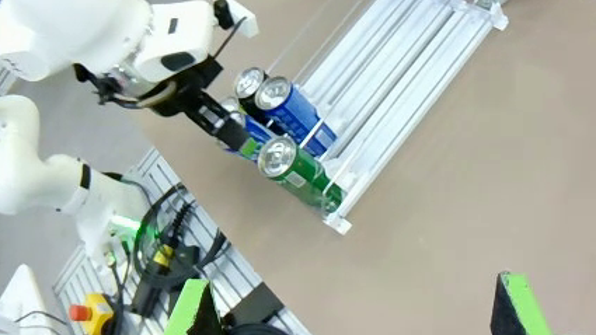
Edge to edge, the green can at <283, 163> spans 0.048m.
